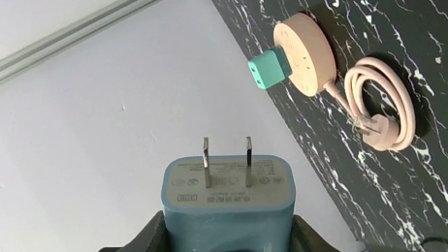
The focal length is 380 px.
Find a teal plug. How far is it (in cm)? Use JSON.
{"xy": [269, 68], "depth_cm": 49.4}
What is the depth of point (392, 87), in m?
0.354
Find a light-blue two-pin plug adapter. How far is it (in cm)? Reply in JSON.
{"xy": [228, 204], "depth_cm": 11.3}
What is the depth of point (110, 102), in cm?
82.3
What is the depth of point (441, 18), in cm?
27.0
